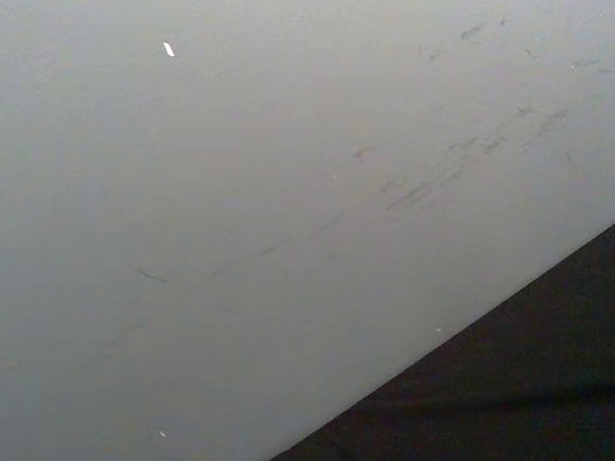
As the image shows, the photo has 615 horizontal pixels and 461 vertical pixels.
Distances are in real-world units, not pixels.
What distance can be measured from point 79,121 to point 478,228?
1.207 feet

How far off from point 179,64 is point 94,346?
235mm

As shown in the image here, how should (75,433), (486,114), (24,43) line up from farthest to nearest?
1. (486,114)
2. (75,433)
3. (24,43)

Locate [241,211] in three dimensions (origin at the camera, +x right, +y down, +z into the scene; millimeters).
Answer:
(-56, -16, 383)

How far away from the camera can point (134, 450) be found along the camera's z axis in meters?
0.368

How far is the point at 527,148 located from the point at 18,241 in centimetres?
47.3

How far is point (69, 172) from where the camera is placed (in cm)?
33.5

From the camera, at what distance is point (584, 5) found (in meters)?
0.453

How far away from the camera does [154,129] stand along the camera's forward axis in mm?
348

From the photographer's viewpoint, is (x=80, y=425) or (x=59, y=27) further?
(x=80, y=425)

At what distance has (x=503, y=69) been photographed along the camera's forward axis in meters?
0.439

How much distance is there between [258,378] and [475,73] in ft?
1.146

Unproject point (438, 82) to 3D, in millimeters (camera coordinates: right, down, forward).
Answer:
(122, -138, 419)

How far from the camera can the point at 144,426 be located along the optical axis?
1.263ft

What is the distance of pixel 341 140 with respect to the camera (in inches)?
15.73

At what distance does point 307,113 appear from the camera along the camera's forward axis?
15.14 inches

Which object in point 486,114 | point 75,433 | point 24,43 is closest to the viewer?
point 24,43

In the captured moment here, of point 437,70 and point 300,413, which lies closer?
point 300,413

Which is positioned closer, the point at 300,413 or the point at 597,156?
the point at 300,413

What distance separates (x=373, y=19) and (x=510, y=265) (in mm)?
240

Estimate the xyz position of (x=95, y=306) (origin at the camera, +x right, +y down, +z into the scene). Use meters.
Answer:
(-0.170, 0.061, 0.360)

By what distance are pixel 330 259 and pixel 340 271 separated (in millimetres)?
16

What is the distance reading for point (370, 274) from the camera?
1.425ft
